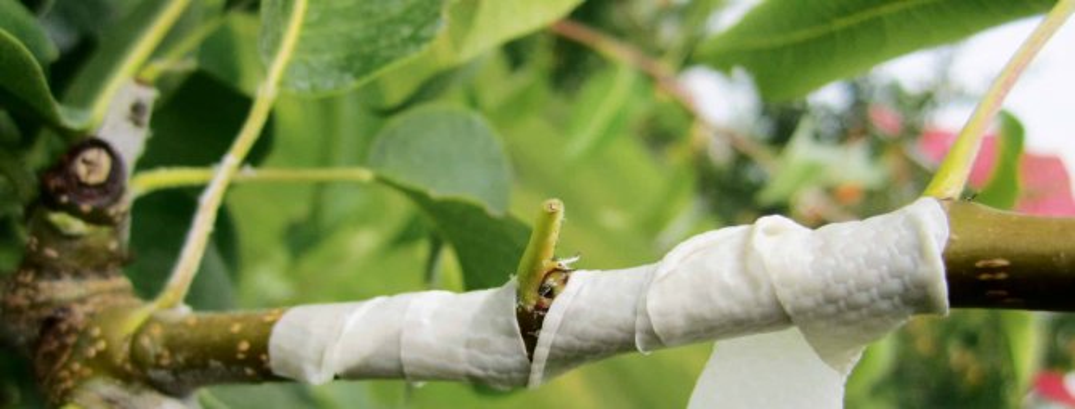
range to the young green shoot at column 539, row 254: 20cm
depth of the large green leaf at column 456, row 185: 33cm
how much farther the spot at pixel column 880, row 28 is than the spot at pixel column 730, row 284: 8cm
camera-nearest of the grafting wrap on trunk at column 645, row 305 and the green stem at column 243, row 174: The grafting wrap on trunk
